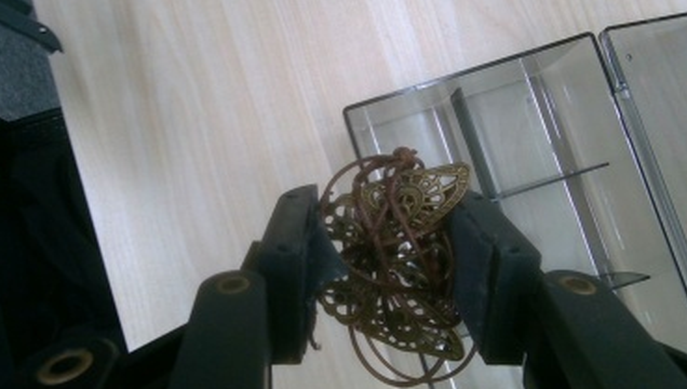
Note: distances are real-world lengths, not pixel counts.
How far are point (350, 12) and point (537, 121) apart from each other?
0.407ft

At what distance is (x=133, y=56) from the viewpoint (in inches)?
9.34

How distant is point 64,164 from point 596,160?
0.398 m

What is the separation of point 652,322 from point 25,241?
43.8cm

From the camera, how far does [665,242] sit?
223mm

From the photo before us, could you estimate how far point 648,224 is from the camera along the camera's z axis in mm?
224

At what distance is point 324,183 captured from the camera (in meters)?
0.230

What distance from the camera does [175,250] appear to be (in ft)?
0.756

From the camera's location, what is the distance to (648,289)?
0.222 metres

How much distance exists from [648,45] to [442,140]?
129 millimetres

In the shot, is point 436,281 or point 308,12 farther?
point 308,12

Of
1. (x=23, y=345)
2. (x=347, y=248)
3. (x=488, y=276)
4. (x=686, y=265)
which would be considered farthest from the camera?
(x=23, y=345)

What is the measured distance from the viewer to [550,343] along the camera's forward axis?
0.205 feet

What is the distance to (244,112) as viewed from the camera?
234 mm

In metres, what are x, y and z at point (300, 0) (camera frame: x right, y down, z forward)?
(-0.025, -0.114, 0.236)

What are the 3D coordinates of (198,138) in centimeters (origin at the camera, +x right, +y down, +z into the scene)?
(-8.4, -3.2, 23.4)

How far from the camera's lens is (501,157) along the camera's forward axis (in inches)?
8.96

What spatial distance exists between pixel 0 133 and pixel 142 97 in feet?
0.873

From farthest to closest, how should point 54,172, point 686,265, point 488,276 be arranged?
point 54,172
point 686,265
point 488,276

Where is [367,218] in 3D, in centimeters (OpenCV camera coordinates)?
(0.6, 0.6, 9.5)

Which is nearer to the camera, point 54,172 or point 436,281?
point 436,281

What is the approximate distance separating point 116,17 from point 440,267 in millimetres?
247

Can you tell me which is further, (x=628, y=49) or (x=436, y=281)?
(x=628, y=49)
